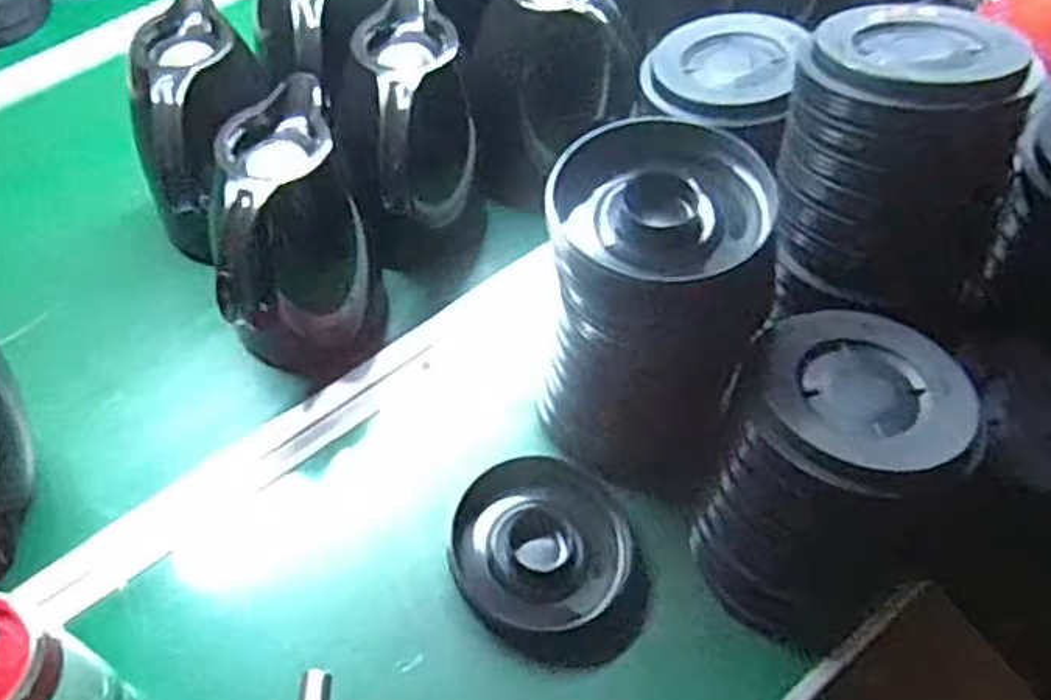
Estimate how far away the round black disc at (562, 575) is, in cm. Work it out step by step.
Endpoints: (549, 456), (549, 666)
Actual span ≈ 14.3 cm
Span in the image = 666 - 456 = 210 px
Focal length ≈ 870 px
Distance from the camera = focal length · actual span / span in the image = 870 · 14.3 / 210 = 59.2 cm
